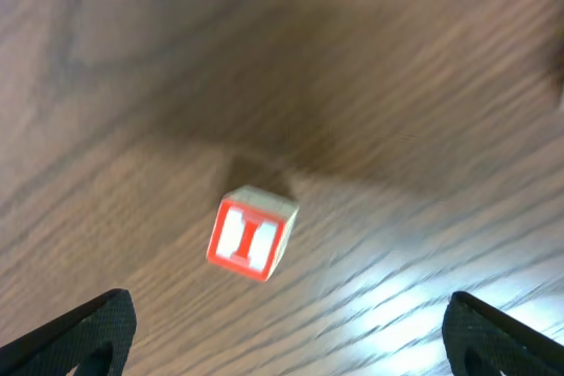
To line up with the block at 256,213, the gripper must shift left.
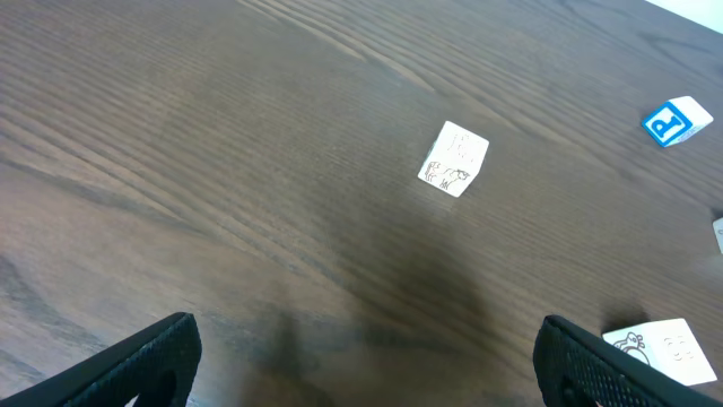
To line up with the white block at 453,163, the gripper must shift right.
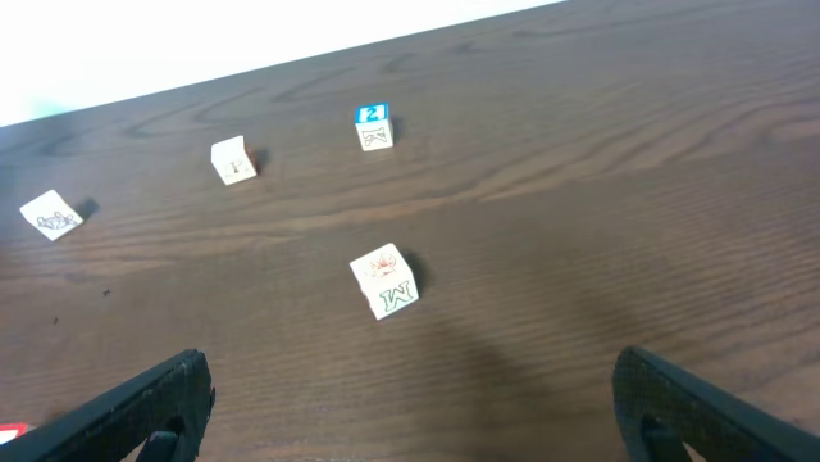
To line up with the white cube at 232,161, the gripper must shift left.
